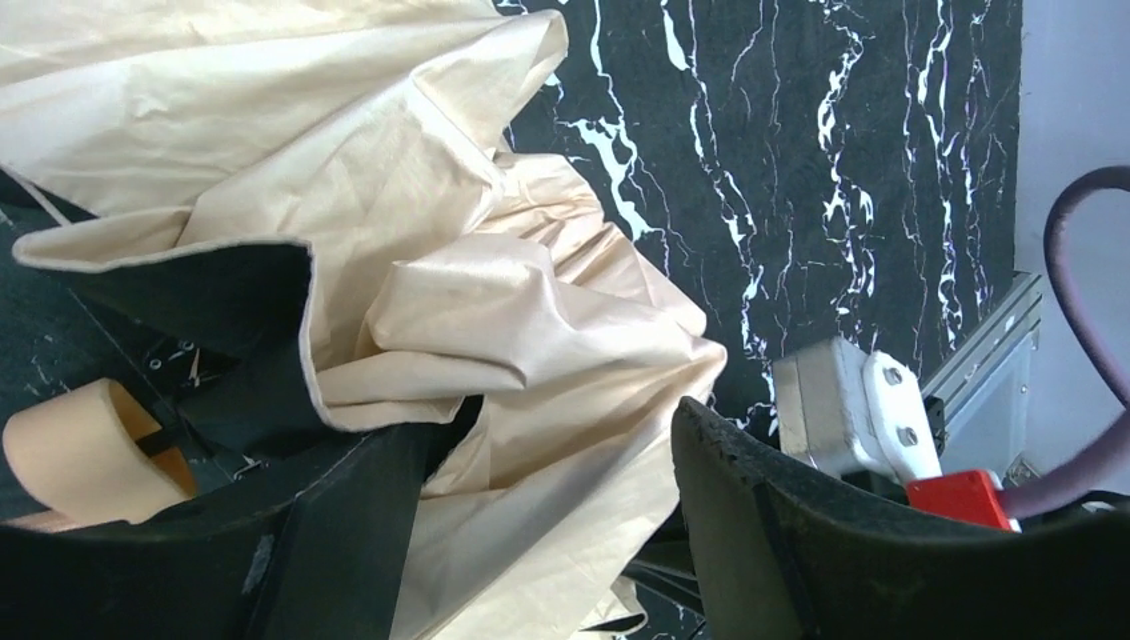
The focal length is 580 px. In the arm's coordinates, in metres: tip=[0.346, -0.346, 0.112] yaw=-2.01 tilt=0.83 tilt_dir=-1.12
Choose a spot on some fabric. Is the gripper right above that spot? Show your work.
Fabric: at (252, 120)
Going straight down, the gripper lands at: (537, 389)
Offset right in the picture ~ -0.054 m
Offset up in the picture ~ 0.068 m
Picture right, in the arm's axes = (cos(yaw), sin(yaw)) = (cos(-2.01), sin(-2.01)) = (-0.425, -0.905)
Picture up, in the arm's axes = (-sin(yaw), cos(yaw)) = (0.905, -0.425)
Move = offset right * picture right + offset up * picture up = -0.054 * (-0.425, -0.905) + 0.068 * (0.905, -0.425) = (0.084, 0.020) m
Target = tip + move = (0.346, -0.346) + (0.084, 0.020) = (0.430, -0.326) m
Length of the move = sqrt(0.084**2 + 0.020**2) = 0.086 m
Lined up (within 0.02 m)? 0.086 >= 0.02, so no
